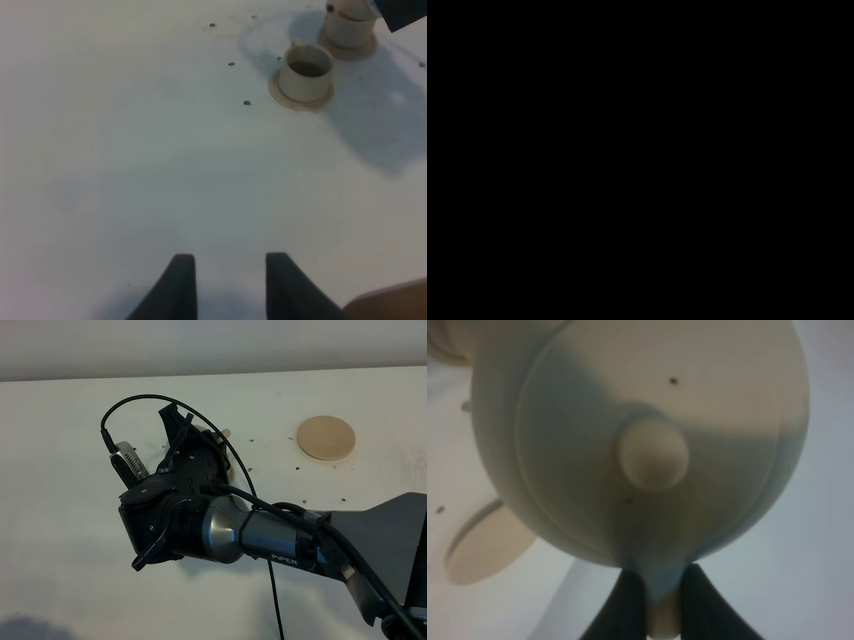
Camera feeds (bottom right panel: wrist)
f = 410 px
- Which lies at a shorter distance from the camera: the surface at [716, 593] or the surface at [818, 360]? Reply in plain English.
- I'd say the surface at [716, 593].
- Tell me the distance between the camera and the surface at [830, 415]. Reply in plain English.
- The depth is 401 mm.
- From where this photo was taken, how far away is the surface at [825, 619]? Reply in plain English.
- 475 mm from the camera.
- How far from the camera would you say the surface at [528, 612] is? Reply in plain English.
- 618 mm from the camera.
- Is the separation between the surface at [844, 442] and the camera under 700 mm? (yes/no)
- yes
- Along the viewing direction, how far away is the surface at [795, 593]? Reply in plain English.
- Approximately 484 mm.
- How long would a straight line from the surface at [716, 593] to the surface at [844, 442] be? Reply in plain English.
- That's roughly 360 mm.
